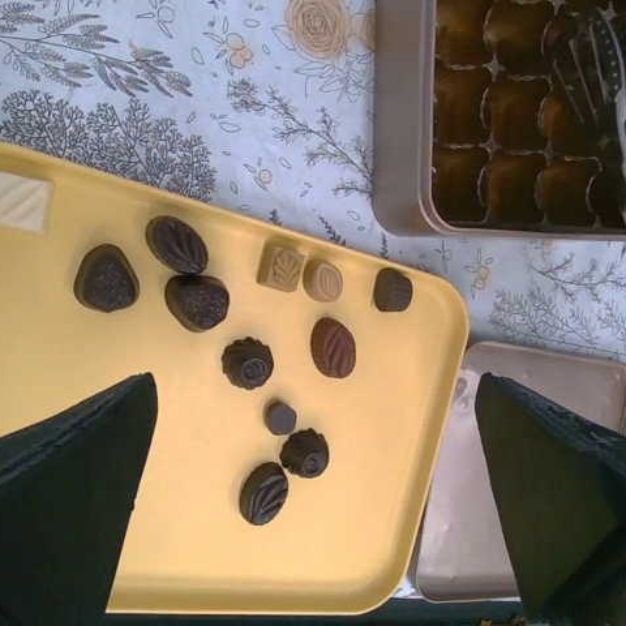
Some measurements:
Turning the image 90 degrees counterclockwise, in which half would the brown compartment box @ (484, 163) land, top or bottom? top
Which half of the photo would a careless crop have to discard to lose the part of the brown compartment box @ (484, 163), left or right? right
